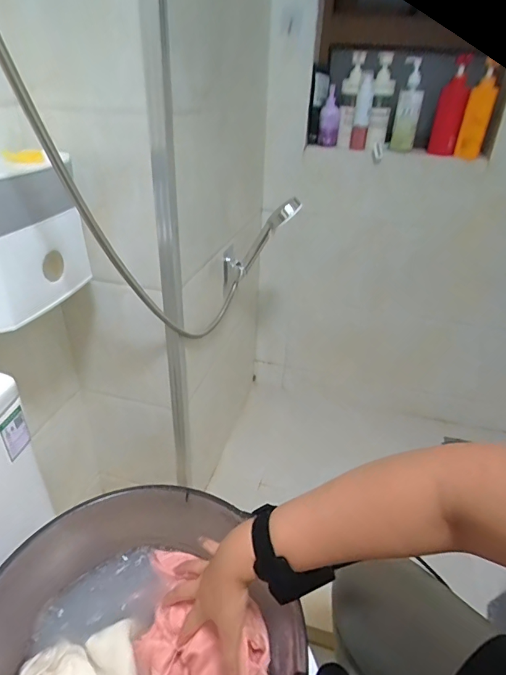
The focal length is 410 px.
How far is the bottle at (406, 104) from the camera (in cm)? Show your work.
Edges: (419, 56), (400, 152)
Physical size ≈ 33.0 cm
Apparent size = √((419 − 400)² + (152 − 56)²) = 98 px
Distance = focal length × physical size ÷ apparent size = 410 × 33.0 ÷ 98 = 138.1 cm
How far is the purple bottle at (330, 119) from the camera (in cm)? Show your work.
Edges: (333, 83), (326, 146)
Physical size ≈ 21.5 cm
Apparent size = √((333 − 326)² + (146 − 83)²) = 63 px
Distance = focal length × physical size ÷ apparent size = 410 × 21.5 ÷ 63 = 139.9 cm
